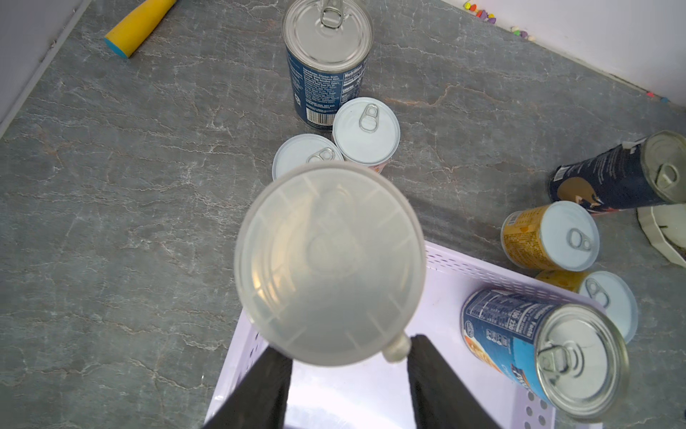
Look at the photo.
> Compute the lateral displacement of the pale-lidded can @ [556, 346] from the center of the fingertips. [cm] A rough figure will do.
It's 18 centimetres right.
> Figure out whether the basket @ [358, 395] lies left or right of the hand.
Right, no doubt.
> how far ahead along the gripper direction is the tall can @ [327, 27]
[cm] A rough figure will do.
Approximately 21 centimetres.
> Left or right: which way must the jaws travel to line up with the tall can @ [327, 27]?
Left, that's it.
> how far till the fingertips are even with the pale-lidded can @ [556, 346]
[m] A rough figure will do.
0.07 metres along the approach axis.
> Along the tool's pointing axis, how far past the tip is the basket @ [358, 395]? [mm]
95 millimetres more.
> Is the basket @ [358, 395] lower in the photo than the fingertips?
Yes.
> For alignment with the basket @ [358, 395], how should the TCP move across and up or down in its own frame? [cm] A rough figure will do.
Go 1 centimetre right and 21 centimetres down.
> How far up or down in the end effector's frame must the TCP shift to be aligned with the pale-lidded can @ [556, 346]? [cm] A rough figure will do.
Shift 10 centimetres down.
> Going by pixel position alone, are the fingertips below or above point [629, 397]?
In the image, the fingertips are above point [629, 397].
